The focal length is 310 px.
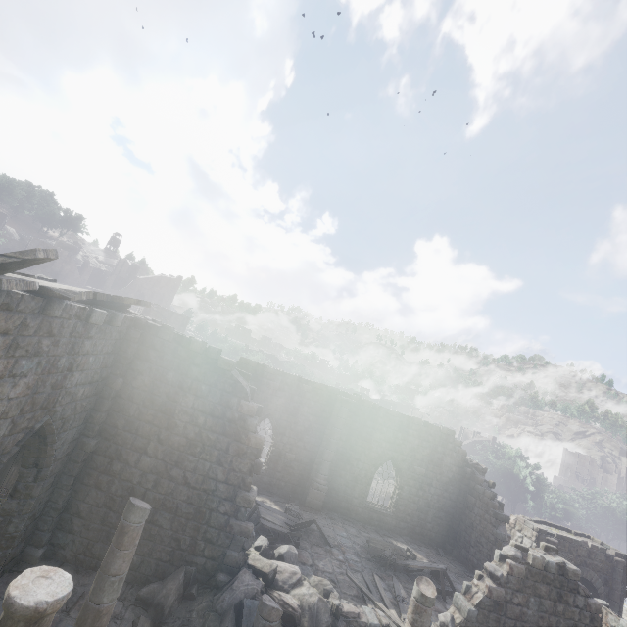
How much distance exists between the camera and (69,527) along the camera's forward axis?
28.8 ft

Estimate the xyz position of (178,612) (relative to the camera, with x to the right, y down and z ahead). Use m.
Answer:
(-3.56, 7.91, 8.29)

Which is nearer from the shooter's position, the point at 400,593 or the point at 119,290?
the point at 400,593

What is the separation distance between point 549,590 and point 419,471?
31.4 feet

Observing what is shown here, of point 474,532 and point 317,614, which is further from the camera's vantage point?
point 474,532

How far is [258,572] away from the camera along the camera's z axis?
9570 millimetres

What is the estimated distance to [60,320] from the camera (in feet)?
21.4

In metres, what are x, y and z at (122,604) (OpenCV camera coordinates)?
(-4.94, 7.55, 8.12)

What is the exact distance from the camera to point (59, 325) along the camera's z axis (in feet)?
21.5

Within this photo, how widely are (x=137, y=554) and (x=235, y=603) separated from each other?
3.11 meters

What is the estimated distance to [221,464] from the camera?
9.62m

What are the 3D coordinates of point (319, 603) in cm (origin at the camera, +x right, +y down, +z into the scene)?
(19, 851, 918)

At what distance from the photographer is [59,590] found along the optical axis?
349 cm

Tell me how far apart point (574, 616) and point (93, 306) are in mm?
18032

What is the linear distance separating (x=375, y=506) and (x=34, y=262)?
68.2 ft

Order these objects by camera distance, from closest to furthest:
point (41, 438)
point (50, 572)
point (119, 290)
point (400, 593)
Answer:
point (50, 572) → point (41, 438) → point (400, 593) → point (119, 290)

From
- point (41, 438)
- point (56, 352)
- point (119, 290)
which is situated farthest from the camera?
point (119, 290)

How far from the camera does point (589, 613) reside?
10.6m

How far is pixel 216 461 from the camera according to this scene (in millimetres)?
9602

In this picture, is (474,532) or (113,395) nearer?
(113,395)

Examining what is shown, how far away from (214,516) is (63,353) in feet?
20.7

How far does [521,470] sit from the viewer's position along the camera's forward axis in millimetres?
55219

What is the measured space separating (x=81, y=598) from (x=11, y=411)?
220 inches
